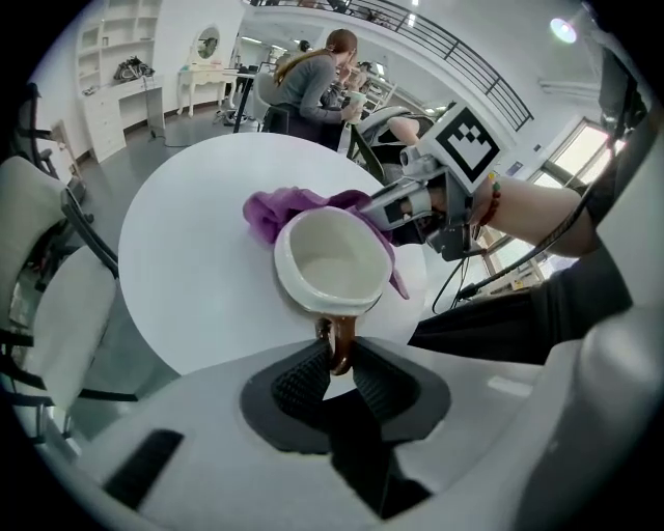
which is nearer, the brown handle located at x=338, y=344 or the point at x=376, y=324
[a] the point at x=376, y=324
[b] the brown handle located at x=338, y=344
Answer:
b
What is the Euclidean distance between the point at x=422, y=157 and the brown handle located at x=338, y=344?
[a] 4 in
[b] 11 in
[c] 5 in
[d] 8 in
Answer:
d
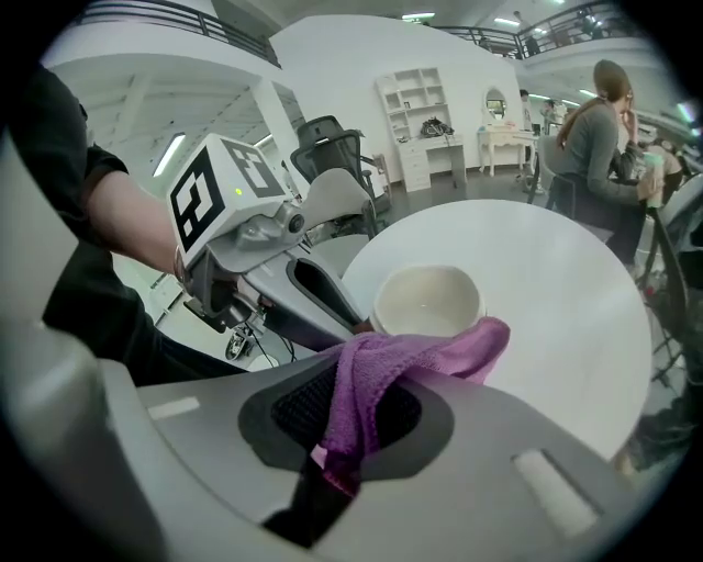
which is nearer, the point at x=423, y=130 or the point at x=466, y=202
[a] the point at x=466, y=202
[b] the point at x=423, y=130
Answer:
a
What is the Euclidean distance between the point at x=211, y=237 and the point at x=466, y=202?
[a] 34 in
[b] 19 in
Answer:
b
